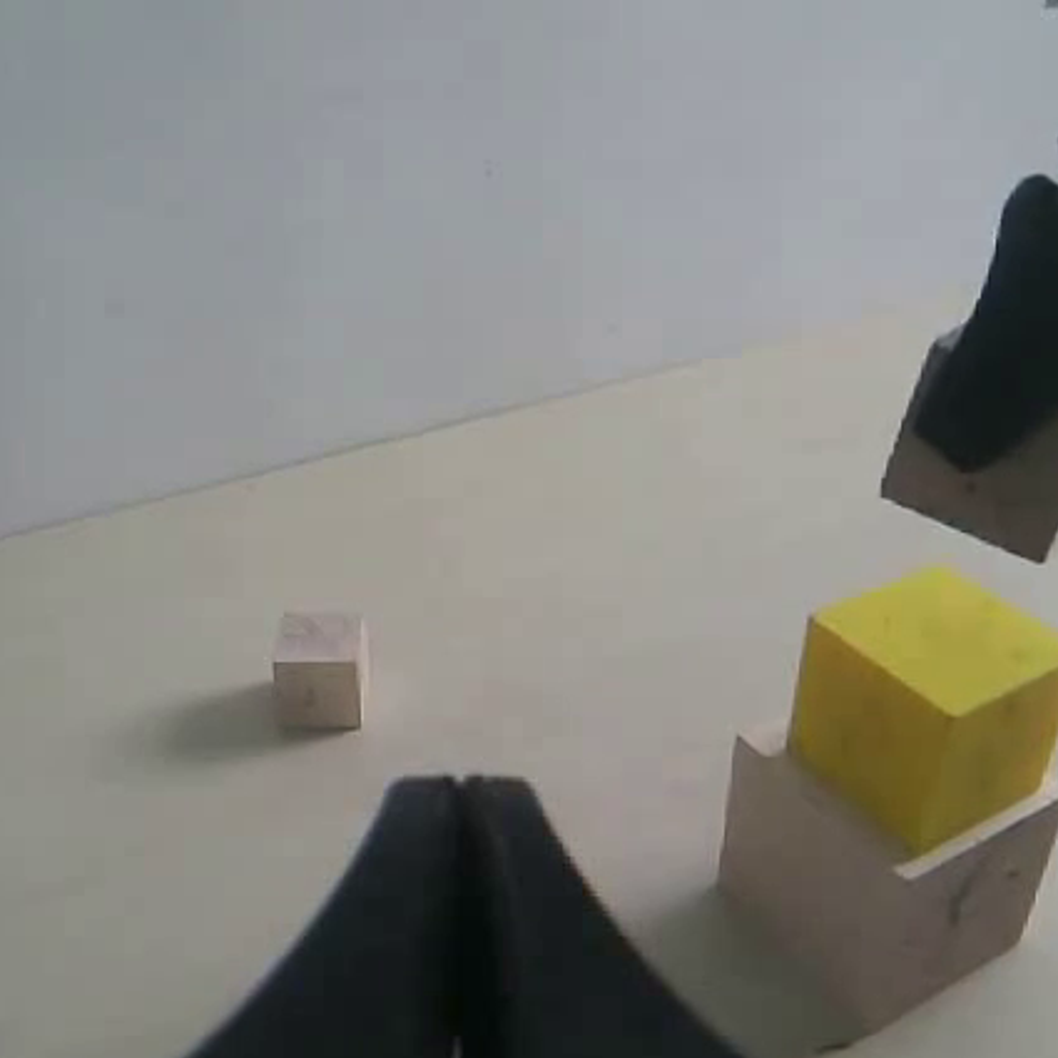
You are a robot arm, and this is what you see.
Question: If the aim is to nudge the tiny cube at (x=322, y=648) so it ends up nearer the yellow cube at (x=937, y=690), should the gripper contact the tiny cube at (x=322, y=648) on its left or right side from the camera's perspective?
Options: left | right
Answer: left

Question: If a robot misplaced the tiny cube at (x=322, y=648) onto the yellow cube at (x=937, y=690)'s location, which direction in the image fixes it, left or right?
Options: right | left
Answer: left

